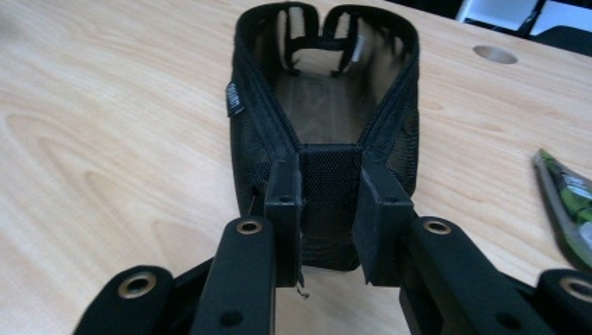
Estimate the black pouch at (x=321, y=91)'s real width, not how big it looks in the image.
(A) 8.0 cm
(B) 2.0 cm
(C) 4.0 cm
A
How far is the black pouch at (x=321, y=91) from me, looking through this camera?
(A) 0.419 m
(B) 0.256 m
B
